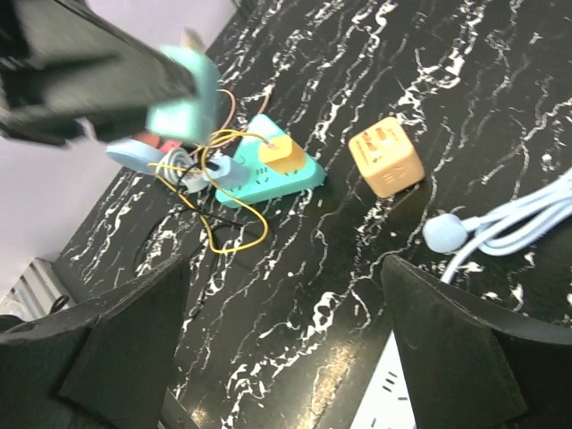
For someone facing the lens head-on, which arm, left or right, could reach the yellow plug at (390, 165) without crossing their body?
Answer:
left
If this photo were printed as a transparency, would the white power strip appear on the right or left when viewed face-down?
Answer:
left
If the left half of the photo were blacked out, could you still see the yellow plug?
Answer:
yes
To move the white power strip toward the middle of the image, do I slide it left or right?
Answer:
left
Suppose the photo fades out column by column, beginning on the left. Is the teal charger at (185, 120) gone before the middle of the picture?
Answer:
yes
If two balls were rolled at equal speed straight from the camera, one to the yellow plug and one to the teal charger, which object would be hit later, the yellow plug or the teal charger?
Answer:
the yellow plug
